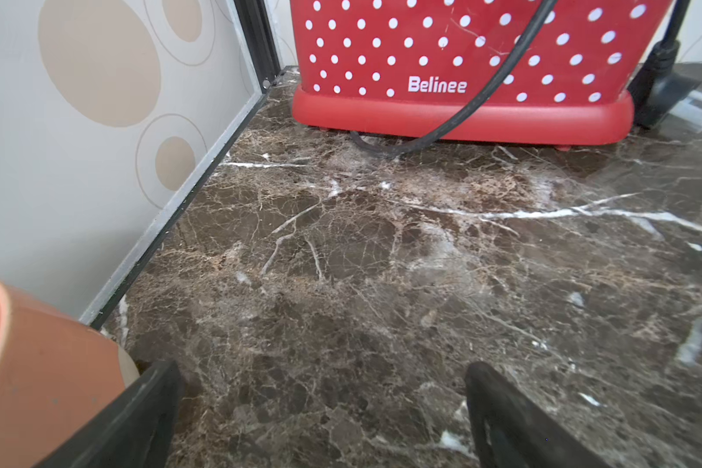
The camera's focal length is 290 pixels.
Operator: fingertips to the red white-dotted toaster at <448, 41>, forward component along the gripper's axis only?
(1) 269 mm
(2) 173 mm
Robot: 2
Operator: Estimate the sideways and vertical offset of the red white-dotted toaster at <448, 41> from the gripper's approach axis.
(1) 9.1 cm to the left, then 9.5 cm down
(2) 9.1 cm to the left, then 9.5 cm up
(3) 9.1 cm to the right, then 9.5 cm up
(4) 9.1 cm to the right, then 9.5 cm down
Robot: 3
